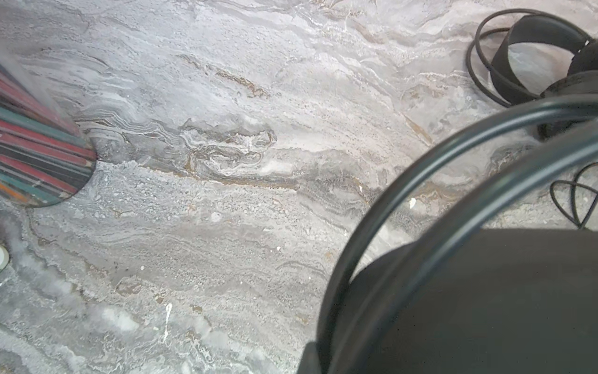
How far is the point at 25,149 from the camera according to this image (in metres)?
0.271

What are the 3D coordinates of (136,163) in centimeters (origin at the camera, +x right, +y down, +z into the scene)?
(-16.8, -2.3, 34.8)

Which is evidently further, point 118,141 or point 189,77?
point 189,77

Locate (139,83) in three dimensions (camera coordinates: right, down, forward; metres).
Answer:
(-0.183, -0.114, 0.384)

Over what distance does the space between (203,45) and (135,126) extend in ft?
0.425

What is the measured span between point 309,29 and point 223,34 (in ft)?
0.382

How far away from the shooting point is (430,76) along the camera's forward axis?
42.6 cm

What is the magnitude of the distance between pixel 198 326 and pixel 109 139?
0.680ft

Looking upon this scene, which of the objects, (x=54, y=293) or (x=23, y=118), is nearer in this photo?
(x=23, y=118)

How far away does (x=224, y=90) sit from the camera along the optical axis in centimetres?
39.0

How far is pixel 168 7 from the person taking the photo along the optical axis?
0.430m

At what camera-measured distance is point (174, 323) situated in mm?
297

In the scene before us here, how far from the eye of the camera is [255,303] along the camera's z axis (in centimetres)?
30.7

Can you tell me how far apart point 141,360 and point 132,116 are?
0.230 m

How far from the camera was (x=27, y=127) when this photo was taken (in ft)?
0.872

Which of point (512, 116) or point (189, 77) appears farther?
point (189, 77)

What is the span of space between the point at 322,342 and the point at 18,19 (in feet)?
1.691

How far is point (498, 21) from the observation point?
0.481 metres

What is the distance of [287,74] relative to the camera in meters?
0.406

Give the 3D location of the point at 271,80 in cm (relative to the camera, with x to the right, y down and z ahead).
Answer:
(-3.3, -12.5, 40.0)

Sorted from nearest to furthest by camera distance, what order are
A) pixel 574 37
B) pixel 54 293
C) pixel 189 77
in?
pixel 54 293, pixel 189 77, pixel 574 37

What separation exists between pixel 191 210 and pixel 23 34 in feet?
0.957

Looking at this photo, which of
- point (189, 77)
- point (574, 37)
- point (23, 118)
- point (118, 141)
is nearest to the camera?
point (23, 118)
